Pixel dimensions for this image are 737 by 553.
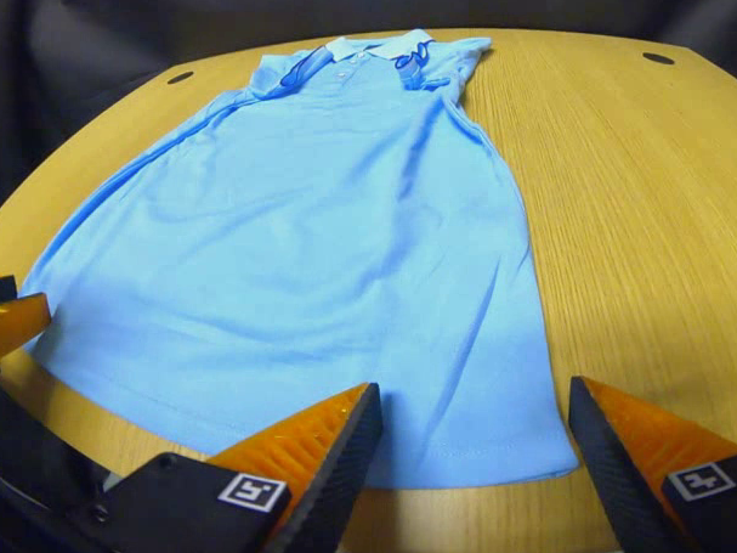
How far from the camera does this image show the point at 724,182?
195 millimetres

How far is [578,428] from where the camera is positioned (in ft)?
0.408

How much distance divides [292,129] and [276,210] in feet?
0.428

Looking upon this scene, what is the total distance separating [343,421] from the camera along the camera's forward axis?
12.7 centimetres

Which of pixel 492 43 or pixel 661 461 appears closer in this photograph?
pixel 661 461

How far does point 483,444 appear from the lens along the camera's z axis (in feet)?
0.456

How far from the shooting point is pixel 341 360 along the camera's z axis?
0.584 ft

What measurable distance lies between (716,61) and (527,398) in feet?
3.030

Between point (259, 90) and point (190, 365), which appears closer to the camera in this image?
point (190, 365)

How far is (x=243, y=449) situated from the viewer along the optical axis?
10.8 cm

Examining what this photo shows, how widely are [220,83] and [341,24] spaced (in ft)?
0.897

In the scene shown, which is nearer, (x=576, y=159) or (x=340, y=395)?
(x=340, y=395)

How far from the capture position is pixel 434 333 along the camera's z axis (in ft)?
0.580

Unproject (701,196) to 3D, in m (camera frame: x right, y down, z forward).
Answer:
(0.230, -0.058, 0.192)

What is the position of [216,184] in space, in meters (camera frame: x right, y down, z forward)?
(-0.128, -0.079, 0.294)

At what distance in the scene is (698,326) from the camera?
0.140 m

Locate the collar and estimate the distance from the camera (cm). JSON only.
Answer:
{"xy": [372, 46], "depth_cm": 49.9}

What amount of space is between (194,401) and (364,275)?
0.120m
